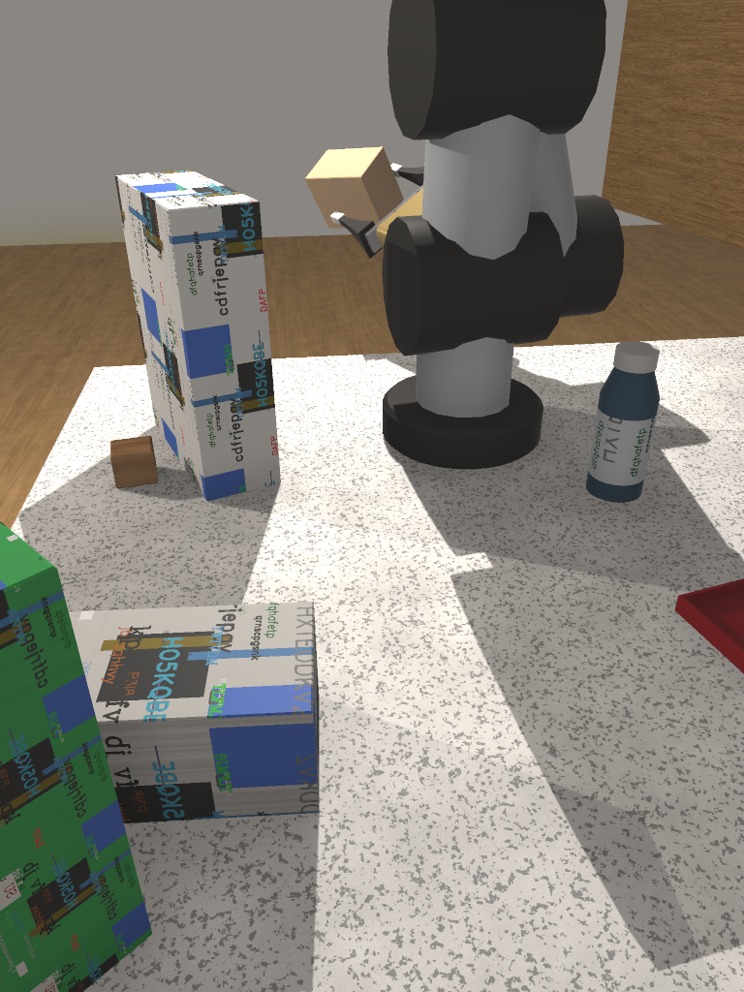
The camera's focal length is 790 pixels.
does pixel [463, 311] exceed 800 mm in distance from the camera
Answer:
nope
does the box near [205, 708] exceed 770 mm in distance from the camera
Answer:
nope
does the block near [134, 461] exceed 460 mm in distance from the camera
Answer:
yep
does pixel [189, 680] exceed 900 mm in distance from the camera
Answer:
nope
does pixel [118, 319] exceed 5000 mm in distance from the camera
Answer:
nope
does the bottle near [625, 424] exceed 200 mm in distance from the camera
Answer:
yep
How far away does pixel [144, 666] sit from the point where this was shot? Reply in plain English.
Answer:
In this image, the depth of pixel [144, 666] is roughly 354 mm.
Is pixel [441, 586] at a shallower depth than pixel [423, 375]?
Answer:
yep
